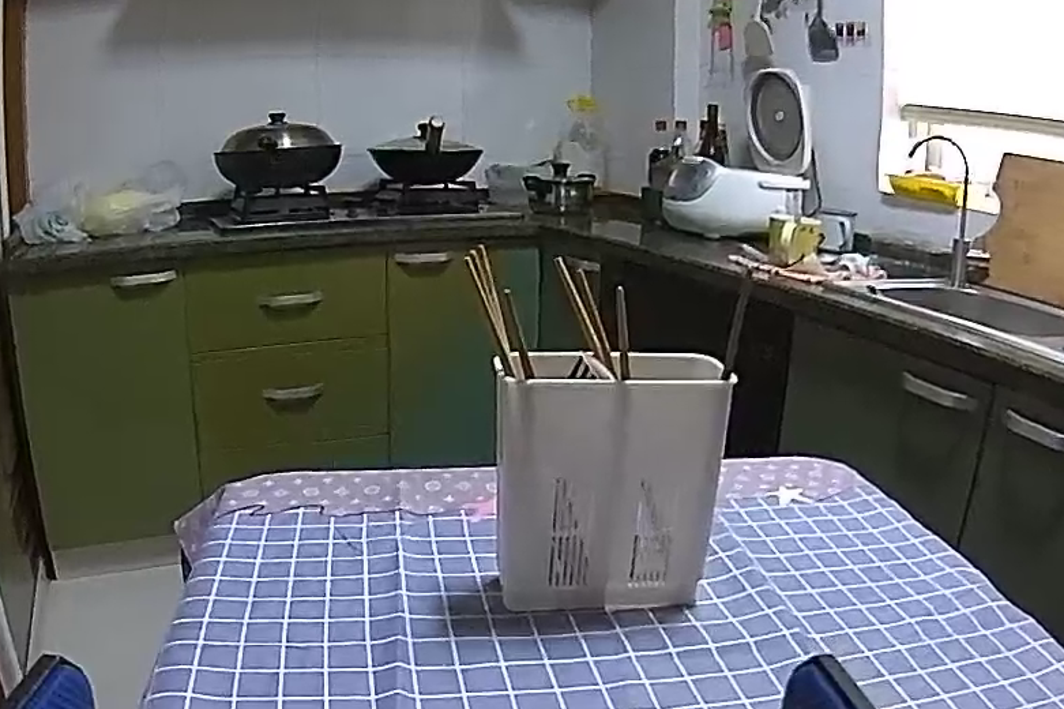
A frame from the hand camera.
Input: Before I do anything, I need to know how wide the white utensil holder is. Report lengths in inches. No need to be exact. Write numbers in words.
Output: Six inches
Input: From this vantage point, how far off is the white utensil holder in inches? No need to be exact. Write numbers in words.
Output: Twenty inches
